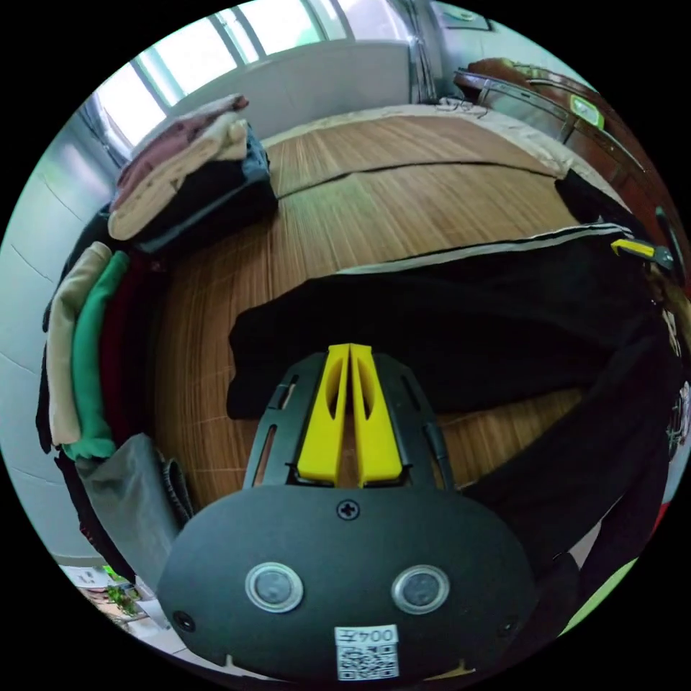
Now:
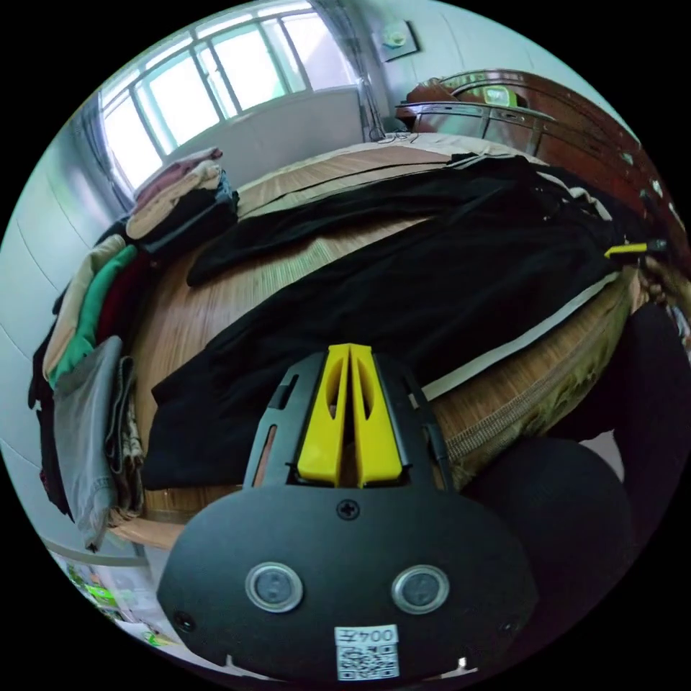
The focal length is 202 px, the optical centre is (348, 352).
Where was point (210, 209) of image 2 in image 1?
[237, 191]
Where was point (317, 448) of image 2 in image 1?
moved
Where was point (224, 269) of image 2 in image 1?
[287, 335]
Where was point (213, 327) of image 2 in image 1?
hidden
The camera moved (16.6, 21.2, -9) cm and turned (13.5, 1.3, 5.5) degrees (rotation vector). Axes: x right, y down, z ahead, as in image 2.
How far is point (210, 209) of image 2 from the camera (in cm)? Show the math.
Match in image 1: (237, 191)
Lens distortion: too large to triangulate
Estimated depth ≈ 41.9 cm
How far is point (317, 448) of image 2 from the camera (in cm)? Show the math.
Match in image 1: it moved, so can't triangulate
Estimated depth ≈ 6.7 cm
